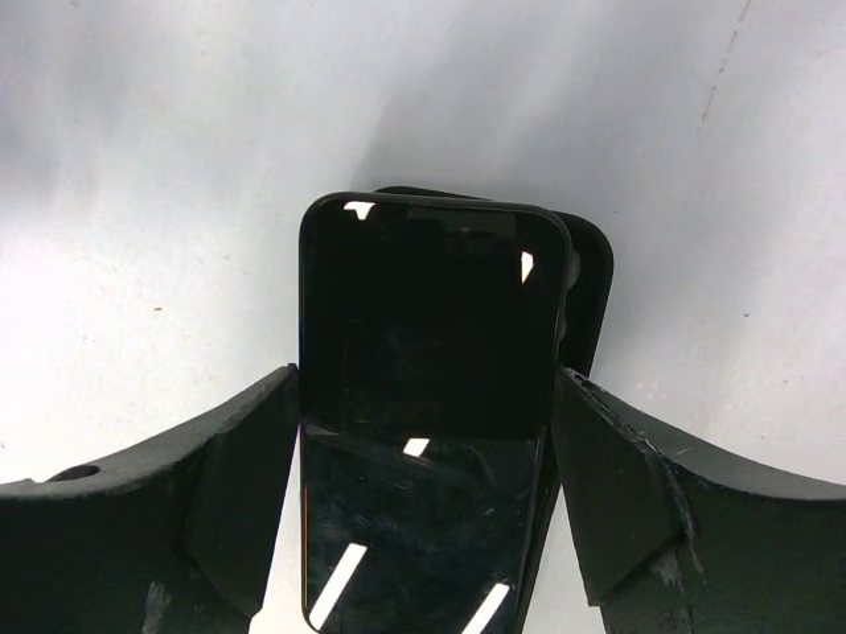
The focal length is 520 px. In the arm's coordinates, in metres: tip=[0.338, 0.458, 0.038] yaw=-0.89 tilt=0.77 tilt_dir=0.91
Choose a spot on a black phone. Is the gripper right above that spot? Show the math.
Black phone: pixel (432, 296)
Where the gripper would land: (424, 378)
Gap right in the picture ≈ 0.004 m
Gap up in the picture ≈ 0.024 m
Picture right, in the arm's axes = (cos(yaw), sin(yaw)) = (cos(-0.89), sin(-0.89)) = (0.629, -0.777)
Picture up, in the arm's axes = (-sin(yaw), cos(yaw)) = (0.777, 0.629)
Move = gap right * picture right + gap up * picture up = 0.004 * (0.629, -0.777) + 0.024 * (0.777, 0.629) = (0.021, 0.012) m
New position = tip + move = (0.338, 0.458) + (0.021, 0.012) = (0.359, 0.470) m
Distance to move = sqrt(0.021^2 + 0.012^2) = 0.024 m
Lined up (within 0.02 m)? 0.024 >= 0.02, so no
